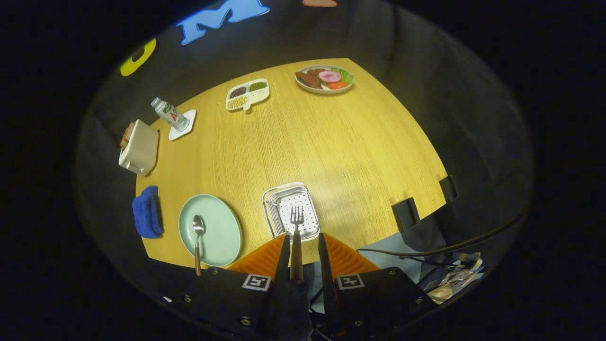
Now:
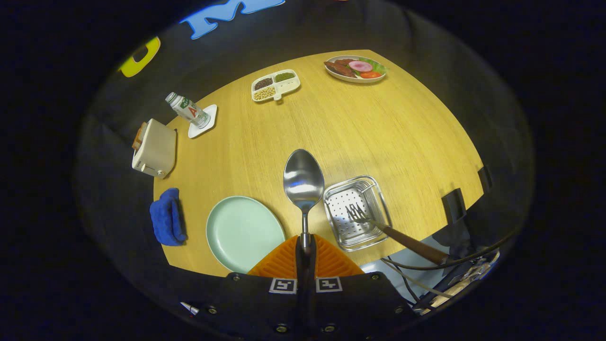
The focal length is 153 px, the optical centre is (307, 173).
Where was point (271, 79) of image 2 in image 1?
[246, 88]
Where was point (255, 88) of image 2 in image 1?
[230, 96]
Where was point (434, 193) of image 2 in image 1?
[384, 201]
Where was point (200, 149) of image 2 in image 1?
[178, 151]
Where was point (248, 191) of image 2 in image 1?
[214, 191]
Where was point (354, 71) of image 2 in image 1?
[322, 82]
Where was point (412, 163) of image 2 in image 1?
[362, 171]
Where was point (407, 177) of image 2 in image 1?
[355, 184]
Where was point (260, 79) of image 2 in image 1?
[236, 87]
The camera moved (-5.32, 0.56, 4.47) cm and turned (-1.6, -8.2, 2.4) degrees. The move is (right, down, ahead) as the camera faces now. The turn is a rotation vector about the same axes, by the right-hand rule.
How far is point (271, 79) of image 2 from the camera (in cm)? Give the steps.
In image 1: (246, 88)
Lens distortion: too large to triangulate
Depth ≈ 40.7 cm
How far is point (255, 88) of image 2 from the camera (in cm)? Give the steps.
In image 1: (230, 96)
Lens distortion: too large to triangulate
Depth ≈ 40.3 cm
